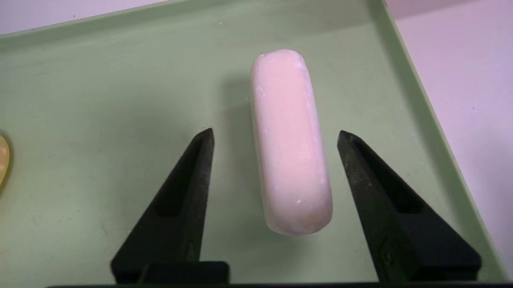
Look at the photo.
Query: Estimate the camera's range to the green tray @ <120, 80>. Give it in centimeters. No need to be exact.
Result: Roughly 18 centimeters.
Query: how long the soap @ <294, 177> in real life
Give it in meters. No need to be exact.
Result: It measures roughly 0.08 meters.
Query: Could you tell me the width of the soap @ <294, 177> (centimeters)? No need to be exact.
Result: I'd say 3 centimeters.
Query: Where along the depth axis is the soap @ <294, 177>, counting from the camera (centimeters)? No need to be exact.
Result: About 11 centimeters from the camera.
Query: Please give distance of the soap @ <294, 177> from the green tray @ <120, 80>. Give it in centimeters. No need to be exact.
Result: Roughly 15 centimeters in a straight line.
